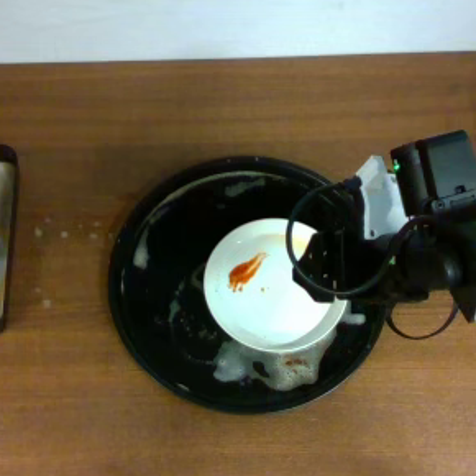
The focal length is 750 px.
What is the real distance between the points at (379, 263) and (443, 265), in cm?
12.9
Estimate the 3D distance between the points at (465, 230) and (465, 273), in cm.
3.1
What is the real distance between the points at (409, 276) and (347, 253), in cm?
6.2
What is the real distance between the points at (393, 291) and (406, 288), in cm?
2.0
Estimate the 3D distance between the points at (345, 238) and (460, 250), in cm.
15.5
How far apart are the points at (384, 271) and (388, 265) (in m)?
0.008
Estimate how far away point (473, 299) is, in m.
0.536
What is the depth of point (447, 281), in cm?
54.3
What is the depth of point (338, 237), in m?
0.686
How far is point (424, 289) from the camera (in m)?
0.648
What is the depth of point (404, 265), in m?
0.643
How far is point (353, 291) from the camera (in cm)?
67.8
